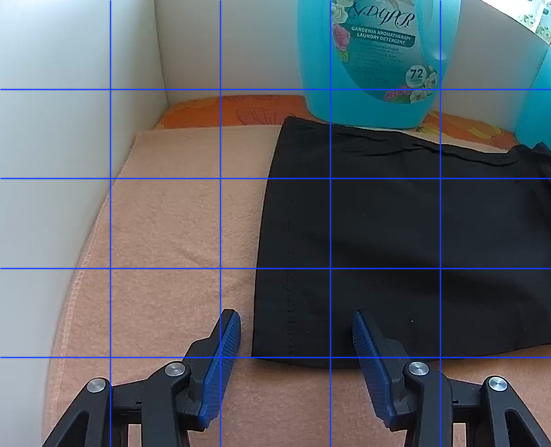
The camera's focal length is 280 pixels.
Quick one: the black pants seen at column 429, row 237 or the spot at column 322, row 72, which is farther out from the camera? The spot at column 322, row 72.
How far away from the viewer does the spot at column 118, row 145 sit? ~22.1 cm.
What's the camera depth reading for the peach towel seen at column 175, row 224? ~17.4 cm.
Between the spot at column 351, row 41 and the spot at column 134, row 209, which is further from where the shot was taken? The spot at column 351, row 41.
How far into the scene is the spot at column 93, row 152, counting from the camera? ~18.3 cm.
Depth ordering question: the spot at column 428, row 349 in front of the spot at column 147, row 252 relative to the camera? Yes.
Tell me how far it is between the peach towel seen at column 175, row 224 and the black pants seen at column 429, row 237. ~16.4 cm.
